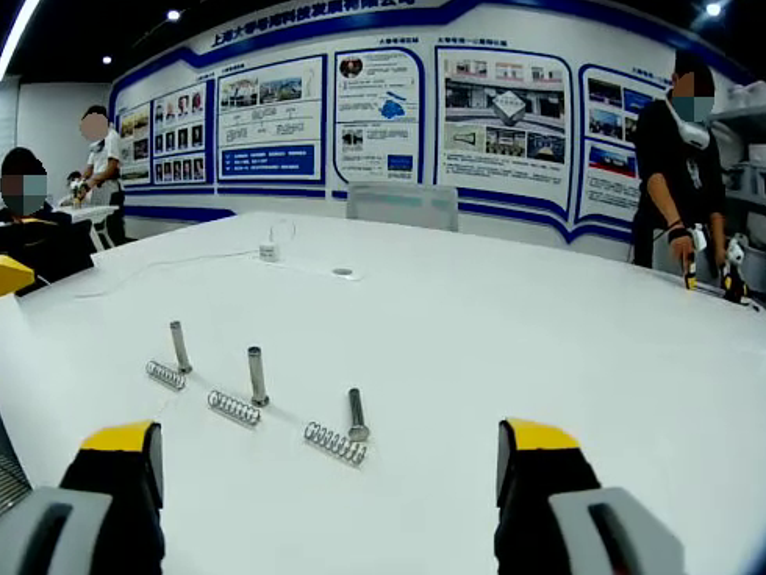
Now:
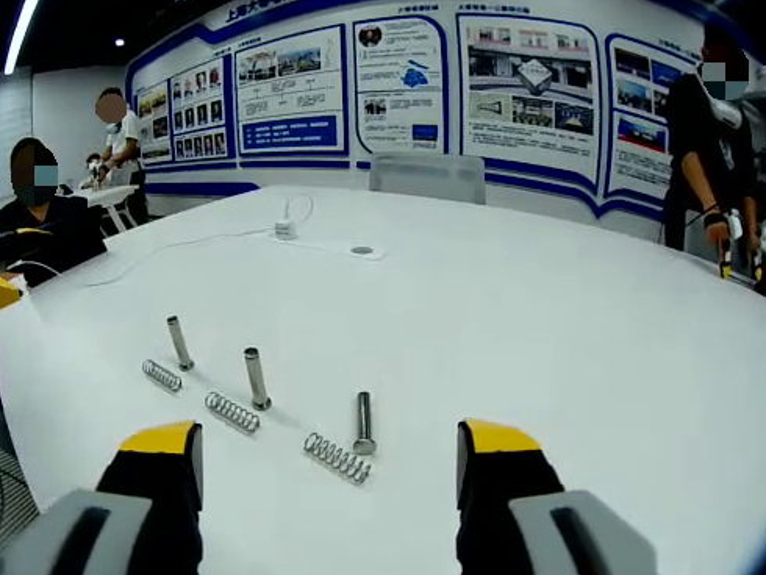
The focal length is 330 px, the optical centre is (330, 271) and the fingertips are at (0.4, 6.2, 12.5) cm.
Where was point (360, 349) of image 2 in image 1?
[347, 356]
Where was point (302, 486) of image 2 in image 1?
[302, 472]
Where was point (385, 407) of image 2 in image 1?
[374, 401]
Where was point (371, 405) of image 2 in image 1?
[361, 399]
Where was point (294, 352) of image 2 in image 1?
[287, 357]
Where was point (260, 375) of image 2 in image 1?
[260, 373]
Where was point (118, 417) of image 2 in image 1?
[119, 414]
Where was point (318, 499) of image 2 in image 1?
[319, 481]
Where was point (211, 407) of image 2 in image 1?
[214, 404]
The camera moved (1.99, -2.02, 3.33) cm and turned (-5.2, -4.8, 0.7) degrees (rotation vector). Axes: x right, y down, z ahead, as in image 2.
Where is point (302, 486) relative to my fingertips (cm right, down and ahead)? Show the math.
Match in image 1: (302, 472)
Lens distortion: too large to triangulate
Depth by eye ≈ 18.7 cm
Right of the camera ≈ -1.9 cm
Down from the camera ≈ 14.4 cm
From the fingertips = (right, down, depth) − fingertips = (-1.9, 14.4, 18.7) − (0.4, 6.2, 12.5) = (-2.3, 8.2, 6.2) cm
Would the fingertips close on that exact spot? no
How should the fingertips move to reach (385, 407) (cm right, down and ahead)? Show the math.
Match in image 1: (374, 401)
Lens distortion: small
Corrected for the turn = (374, 401) rotated by (5.2, 4.8, -0.7) degrees = (402, 368)
Parallax in y = 368 − 407 = -39 px
Pixels from centre = 368 − 271 = 97 px
Depth = (focal length × move down − pixels from centre × move ahead) / parallax = (330 × (-2.02) − 97 × 3.33) / (-39) = (-666.6 − 323.01) / (-39) = -989.61 / (-39) = 25.4 cm
Right of the camera ≈ 4.5 cm
Down from the camera ≈ 11.2 cm
From the fingertips = (right, down, depth) − fingertips = (4.5, 11.2, 25.4) − (0.4, 6.2, 12.5) = (4.1, 5.0, 12.9) cm
Would the fingertips close on that exact spot? no
